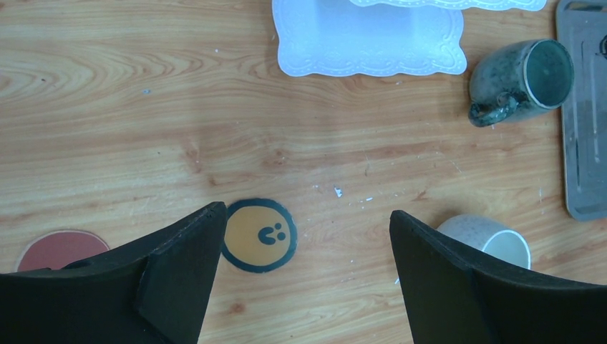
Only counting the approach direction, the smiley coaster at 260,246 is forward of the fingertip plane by 77 millimeters.
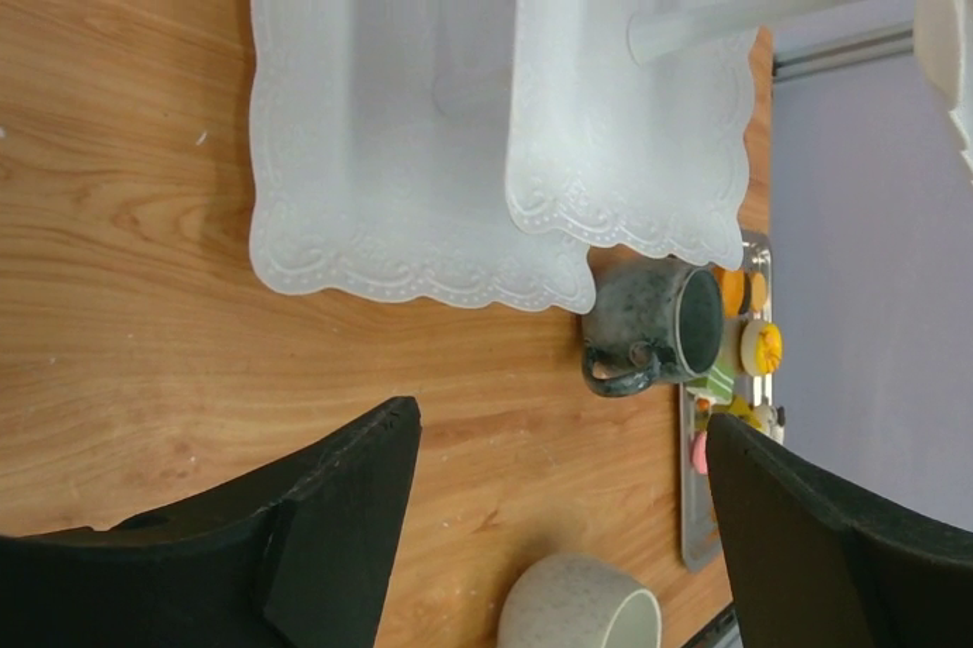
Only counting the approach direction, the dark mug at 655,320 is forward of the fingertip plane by 195 millimeters.
